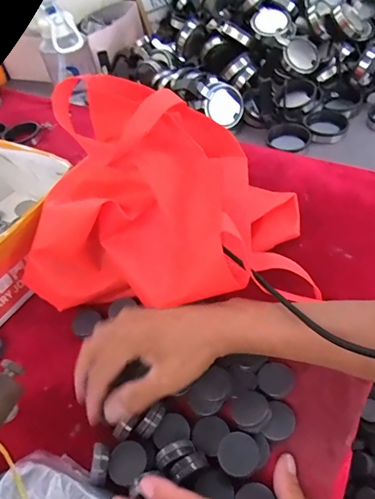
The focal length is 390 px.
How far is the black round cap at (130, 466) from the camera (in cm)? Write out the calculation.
Edge pixels: (126, 440), (126, 487)
True size ≈ 4.0 cm
Apparent size = 487 - 440 = 47 px
Depth = focal length * true size / apparent size = 390 * 4.0 / 47 = 33.2 cm
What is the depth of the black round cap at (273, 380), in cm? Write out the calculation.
Edge pixels: (275, 362), (275, 399)
True size ≈ 3.6 cm
Apparent size = 399 - 362 = 37 px
Depth = focal length * true size / apparent size = 390 * 3.6 / 37 = 37.9 cm
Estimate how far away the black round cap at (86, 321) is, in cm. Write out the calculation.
Edge pixels: (95, 310), (76, 336)
True size ≈ 3.6 cm
Apparent size = sqrt((95 - 76)^2 + (336 - 310)^2) = 32 px
Depth = focal length * true size / apparent size = 390 * 3.6 / 32 = 43.9 cm
